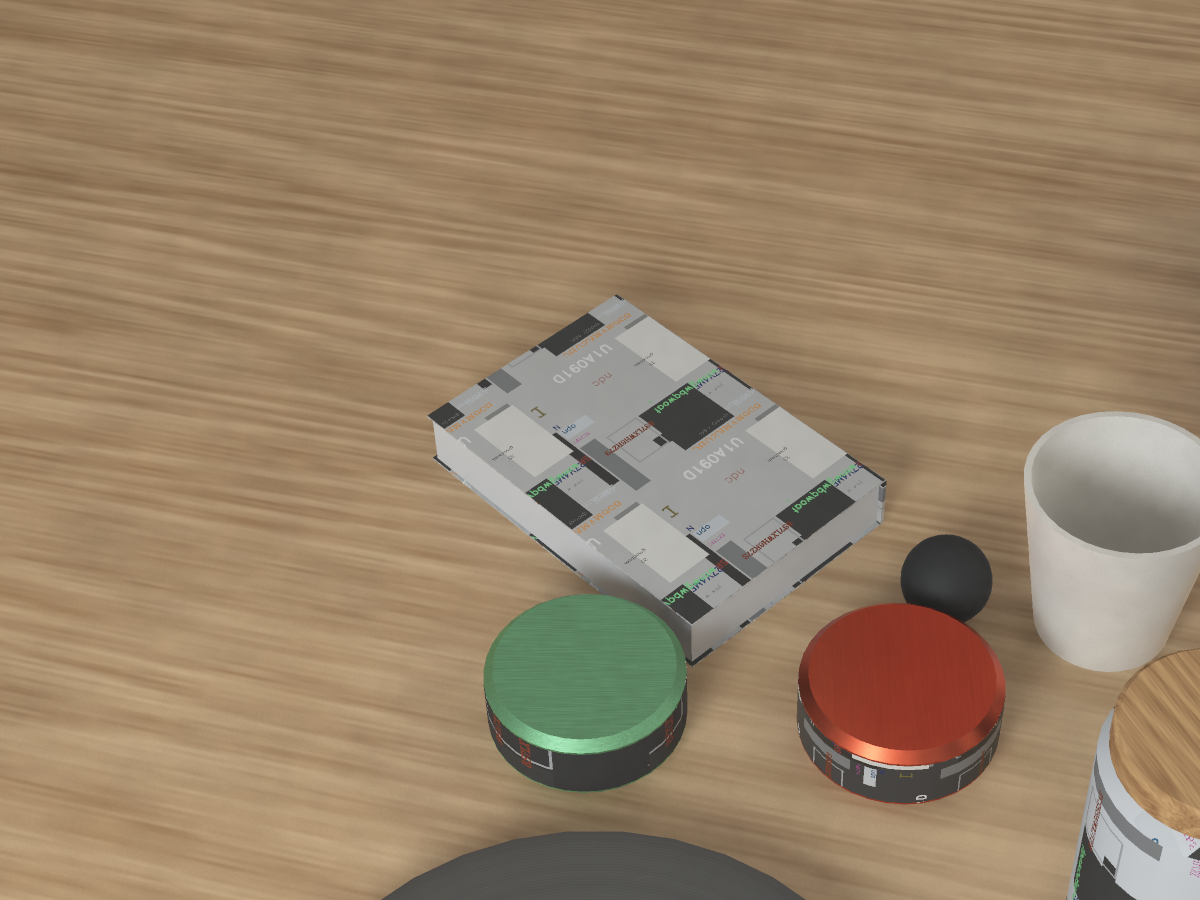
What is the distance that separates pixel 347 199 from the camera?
119.3 centimetres

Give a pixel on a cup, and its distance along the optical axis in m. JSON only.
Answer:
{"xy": [1119, 508], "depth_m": 0.959}

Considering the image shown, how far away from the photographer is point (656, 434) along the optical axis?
101.6 centimetres

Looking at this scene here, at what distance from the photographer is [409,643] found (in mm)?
971

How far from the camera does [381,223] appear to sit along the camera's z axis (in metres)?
1.177

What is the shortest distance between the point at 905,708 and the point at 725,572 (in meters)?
0.107

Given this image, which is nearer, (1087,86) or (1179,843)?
(1179,843)

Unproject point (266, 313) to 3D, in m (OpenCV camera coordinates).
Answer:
(-0.172, -0.070, 1.130)

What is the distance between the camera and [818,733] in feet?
2.934

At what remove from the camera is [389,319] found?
1123 millimetres

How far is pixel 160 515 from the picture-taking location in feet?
3.387

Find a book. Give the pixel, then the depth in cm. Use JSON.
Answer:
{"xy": [658, 474], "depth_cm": 99.8}

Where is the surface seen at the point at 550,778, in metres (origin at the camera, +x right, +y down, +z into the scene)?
(-0.020, 0.135, 0.904)

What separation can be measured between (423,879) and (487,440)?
0.233m

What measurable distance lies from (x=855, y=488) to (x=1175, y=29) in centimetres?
44.5

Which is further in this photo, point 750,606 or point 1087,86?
point 1087,86

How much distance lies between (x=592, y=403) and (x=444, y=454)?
75 mm

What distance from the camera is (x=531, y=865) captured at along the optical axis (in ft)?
2.846

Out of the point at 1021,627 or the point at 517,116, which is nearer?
the point at 1021,627
